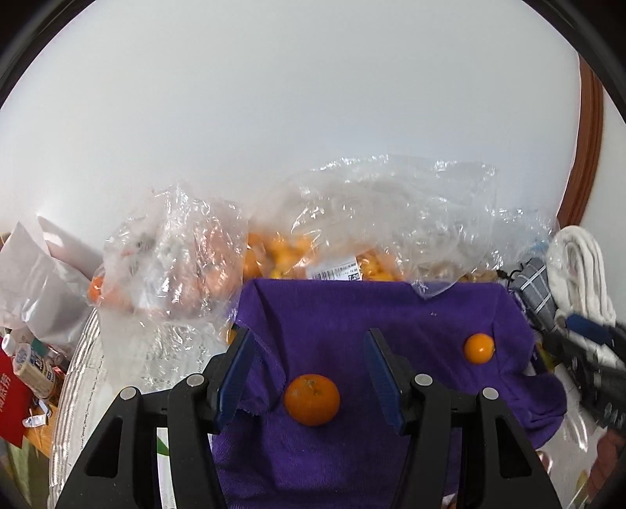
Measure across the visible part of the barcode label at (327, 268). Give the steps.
Physical size ≈ 5.6 cm
Endpoints: (307, 268), (358, 268)
Size in pixels = 358 - 307 = 51 px
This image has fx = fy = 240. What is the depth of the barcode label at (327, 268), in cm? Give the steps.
Depth = focal length × physical size / size in pixels = 240 × 5.6 / 51 = 26.4 cm
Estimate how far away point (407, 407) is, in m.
0.06
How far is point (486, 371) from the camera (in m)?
0.19
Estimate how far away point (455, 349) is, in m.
0.21
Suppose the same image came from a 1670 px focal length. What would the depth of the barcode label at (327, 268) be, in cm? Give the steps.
Depth = focal length × physical size / size in pixels = 1670 × 5.6 / 51 = 183.4 cm
